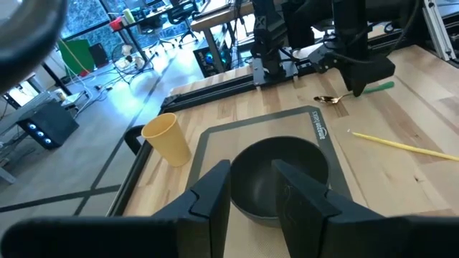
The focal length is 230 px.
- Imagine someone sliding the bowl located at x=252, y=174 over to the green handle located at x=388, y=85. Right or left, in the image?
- right
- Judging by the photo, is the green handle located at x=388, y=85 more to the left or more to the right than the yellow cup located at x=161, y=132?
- right
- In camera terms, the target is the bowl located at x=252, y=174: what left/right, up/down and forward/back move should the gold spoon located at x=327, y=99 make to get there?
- 0.188 metres to the left, 0.148 metres down, 0.140 metres back
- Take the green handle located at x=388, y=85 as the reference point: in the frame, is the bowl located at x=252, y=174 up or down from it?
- down
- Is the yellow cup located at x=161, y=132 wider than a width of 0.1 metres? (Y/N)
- N
